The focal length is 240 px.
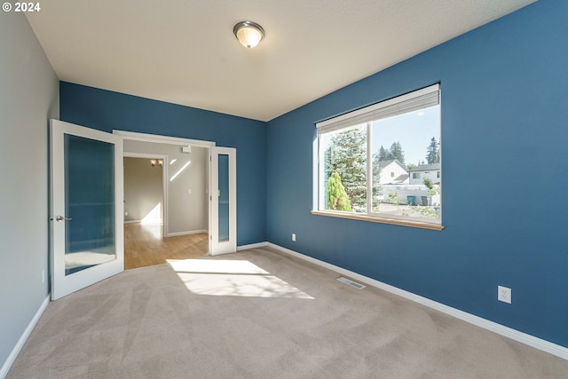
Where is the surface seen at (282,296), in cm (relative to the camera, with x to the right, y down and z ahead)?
(-1, 120, 272)

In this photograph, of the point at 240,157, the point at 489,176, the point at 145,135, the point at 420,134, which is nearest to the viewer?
the point at 489,176

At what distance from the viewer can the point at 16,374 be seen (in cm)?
159

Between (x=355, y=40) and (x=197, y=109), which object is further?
(x=197, y=109)

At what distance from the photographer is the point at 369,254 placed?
306 cm

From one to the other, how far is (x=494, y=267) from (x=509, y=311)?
1.15ft

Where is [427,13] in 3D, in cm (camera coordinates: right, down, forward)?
(116, -143, 198)

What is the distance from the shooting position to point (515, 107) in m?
1.97

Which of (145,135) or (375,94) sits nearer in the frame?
(375,94)

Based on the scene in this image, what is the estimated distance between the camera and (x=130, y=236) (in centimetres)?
611

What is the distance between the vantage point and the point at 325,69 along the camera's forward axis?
2.91 m

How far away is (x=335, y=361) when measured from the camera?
5.58ft

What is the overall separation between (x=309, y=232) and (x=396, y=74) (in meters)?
2.54

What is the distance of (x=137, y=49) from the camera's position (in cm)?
248

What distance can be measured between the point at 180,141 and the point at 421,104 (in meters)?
3.54

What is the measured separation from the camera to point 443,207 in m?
2.39

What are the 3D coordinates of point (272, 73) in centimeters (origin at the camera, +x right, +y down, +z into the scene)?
(-15, -143, 300)

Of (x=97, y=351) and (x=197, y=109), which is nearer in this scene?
(x=97, y=351)

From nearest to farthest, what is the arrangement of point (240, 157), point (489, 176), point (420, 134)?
point (489, 176), point (420, 134), point (240, 157)

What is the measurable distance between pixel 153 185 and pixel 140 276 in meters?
6.34

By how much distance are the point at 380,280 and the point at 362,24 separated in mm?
2707

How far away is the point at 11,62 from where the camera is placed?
1749 millimetres

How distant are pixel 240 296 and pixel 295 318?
0.76 m
